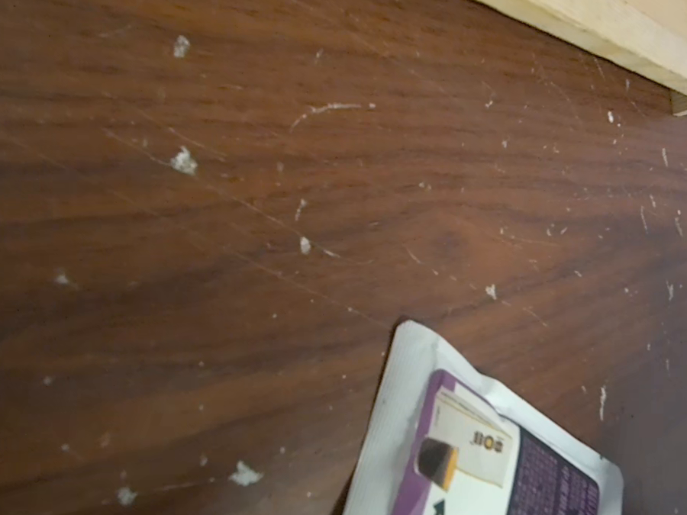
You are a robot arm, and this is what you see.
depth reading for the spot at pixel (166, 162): 111 millimetres
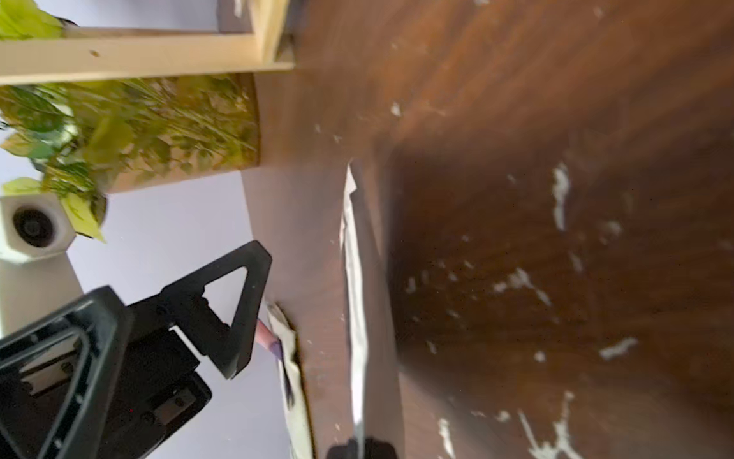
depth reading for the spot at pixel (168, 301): 251 millimetres
